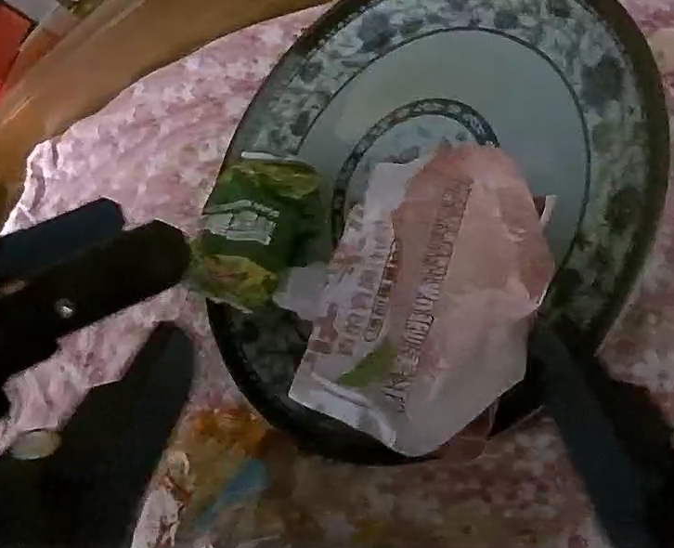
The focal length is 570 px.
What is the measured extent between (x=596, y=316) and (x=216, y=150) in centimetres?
20.4

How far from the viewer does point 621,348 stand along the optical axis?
12.5 centimetres

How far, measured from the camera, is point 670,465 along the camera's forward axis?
7.0 cm

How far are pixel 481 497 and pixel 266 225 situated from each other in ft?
0.35

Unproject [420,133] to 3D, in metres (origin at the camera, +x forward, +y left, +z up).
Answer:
(0.189, -0.028, 0.048)

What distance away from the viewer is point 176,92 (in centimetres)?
30.4

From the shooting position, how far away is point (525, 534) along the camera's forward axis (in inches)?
4.94

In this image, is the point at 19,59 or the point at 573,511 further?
the point at 19,59

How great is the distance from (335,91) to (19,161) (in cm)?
51.4

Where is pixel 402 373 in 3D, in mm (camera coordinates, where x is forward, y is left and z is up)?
(118, -13, -21)

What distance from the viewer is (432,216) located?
0.13 meters

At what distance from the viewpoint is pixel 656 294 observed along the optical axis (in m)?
0.12

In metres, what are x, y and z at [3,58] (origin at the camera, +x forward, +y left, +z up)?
(0.523, 0.377, 0.222)

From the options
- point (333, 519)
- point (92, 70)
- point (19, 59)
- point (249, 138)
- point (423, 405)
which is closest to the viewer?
point (423, 405)

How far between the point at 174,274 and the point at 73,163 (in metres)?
0.34

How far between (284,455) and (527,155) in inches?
4.74

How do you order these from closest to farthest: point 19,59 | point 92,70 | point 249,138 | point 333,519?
point 333,519
point 249,138
point 92,70
point 19,59

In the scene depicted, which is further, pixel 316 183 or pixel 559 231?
pixel 316 183

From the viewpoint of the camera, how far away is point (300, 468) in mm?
176

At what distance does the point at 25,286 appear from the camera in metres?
0.12

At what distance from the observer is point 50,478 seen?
7.2cm

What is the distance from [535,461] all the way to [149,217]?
0.24m

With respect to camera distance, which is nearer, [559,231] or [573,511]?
[573,511]
